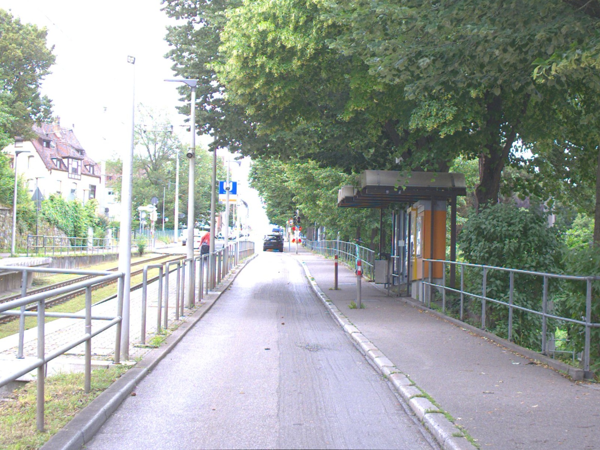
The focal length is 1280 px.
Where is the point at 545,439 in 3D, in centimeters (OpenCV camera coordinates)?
(158, 137, 829)

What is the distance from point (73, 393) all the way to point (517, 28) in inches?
260

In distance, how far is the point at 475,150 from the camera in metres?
23.0

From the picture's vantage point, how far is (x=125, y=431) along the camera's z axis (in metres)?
9.32

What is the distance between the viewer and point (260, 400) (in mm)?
10839

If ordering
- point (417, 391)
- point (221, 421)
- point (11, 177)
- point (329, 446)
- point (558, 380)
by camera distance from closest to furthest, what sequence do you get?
point (329, 446), point (221, 421), point (417, 391), point (558, 380), point (11, 177)

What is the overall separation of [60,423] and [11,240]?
168 feet

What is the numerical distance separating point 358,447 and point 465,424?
964 millimetres

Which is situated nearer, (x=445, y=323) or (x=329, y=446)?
(x=329, y=446)

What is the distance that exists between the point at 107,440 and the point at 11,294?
37.3m

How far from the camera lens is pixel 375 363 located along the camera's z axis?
14860 mm

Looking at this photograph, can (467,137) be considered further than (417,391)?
Yes

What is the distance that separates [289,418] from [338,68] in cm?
1666

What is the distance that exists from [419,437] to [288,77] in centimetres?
1413

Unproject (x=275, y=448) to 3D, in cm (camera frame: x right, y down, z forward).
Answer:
(-16, 148, 856)

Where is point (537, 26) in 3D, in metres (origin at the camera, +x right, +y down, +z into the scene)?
(2.48, -2.06, 13.42)

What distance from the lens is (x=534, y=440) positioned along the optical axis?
332 inches

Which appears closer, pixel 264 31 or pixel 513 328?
pixel 513 328

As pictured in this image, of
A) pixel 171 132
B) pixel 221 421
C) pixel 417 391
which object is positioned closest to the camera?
pixel 221 421

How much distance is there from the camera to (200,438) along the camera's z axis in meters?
8.93

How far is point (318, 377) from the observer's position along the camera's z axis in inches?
503

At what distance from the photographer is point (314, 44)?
22.1 m

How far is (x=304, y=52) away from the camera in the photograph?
22.4 m
